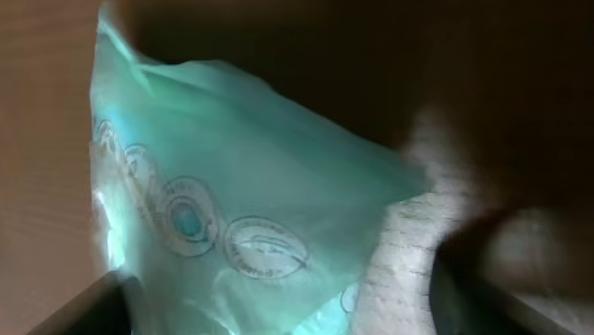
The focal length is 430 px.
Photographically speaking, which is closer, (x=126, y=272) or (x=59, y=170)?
(x=126, y=272)

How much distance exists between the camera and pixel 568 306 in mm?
87

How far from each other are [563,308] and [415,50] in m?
0.058

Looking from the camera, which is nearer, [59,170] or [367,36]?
[367,36]

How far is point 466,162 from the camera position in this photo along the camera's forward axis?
0.275 feet

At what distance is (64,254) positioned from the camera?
0.158m

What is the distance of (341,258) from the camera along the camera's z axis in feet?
0.292

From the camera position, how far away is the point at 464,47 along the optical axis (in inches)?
2.99

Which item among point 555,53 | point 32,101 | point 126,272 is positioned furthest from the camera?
point 32,101

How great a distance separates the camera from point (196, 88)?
0.291 feet

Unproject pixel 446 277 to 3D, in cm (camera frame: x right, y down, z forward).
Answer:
(2.8, 2.1, 8.4)

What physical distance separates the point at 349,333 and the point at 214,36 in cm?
8.1

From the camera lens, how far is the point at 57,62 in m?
0.121

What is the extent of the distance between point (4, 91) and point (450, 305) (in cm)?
14.8

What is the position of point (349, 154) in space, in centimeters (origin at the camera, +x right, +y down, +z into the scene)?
(1.0, -0.3, 8.6)

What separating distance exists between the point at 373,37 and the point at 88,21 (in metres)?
0.078

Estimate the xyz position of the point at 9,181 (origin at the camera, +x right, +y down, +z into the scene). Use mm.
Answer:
(-111, 6, 157)

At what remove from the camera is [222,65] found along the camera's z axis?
9.6 centimetres

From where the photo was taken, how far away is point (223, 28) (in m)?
0.094

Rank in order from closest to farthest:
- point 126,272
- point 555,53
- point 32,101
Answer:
point 555,53 < point 126,272 < point 32,101

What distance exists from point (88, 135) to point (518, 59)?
115 mm

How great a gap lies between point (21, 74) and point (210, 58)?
7.5cm

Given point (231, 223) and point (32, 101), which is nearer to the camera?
point (231, 223)
